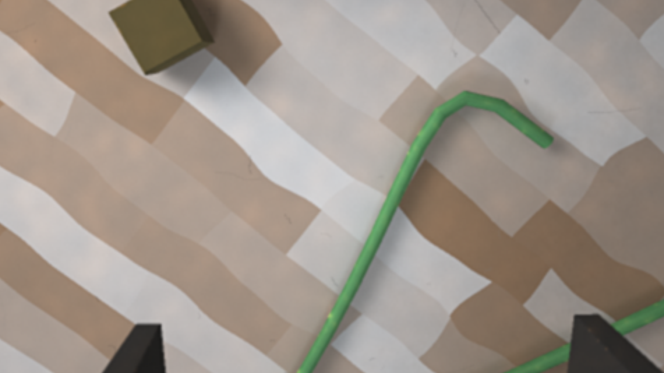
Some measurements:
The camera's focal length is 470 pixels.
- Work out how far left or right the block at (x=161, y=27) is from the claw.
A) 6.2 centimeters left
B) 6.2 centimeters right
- A
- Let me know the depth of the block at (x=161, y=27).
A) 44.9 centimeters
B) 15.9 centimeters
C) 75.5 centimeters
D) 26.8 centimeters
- B
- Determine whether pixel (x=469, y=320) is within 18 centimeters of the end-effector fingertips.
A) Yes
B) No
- A
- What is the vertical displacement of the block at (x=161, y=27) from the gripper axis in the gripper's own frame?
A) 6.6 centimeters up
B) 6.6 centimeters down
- A
